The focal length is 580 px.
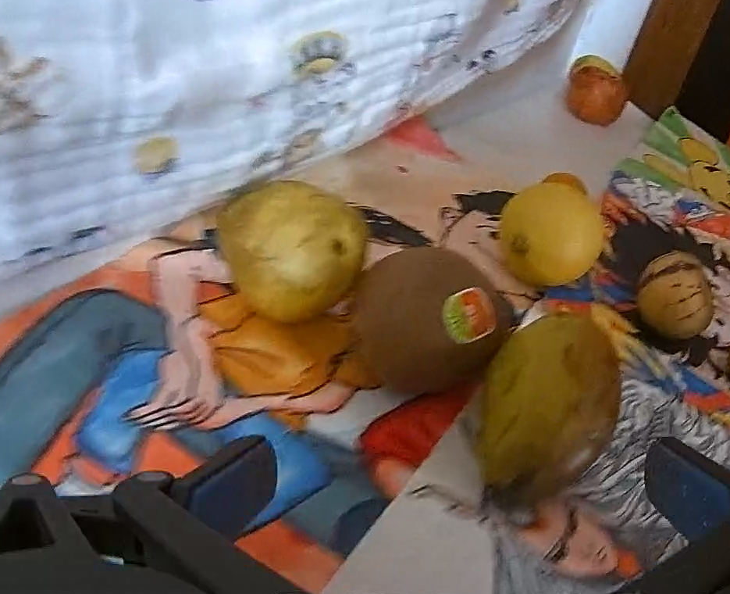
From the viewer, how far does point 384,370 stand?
0.654ft

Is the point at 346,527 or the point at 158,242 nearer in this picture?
the point at 346,527

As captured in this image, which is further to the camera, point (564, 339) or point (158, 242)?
point (158, 242)

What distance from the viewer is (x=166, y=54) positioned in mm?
156

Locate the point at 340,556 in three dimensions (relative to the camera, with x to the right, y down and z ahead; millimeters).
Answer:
(-9, 74, 156)

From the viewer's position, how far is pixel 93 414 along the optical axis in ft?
0.562

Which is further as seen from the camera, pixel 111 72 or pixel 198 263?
pixel 198 263

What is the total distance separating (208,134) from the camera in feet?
0.613

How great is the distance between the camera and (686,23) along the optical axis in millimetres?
535

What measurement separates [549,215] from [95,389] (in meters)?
0.214

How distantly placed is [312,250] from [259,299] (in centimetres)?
2.9

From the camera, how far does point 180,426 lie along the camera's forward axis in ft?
0.586

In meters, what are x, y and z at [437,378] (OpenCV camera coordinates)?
(0.025, 0.028, 0.199)

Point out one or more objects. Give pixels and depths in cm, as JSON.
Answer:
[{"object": "sticker", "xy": [471, 316], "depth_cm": 19.7}, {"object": "yellow pear", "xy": [293, 252], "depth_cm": 20.4}, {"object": "greenish-brown mango", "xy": [550, 395], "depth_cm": 17.3}, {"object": "lemon", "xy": [553, 235], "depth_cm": 26.8}]

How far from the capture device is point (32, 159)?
5.45 inches

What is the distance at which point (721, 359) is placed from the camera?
28.0cm

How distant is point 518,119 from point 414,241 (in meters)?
0.250
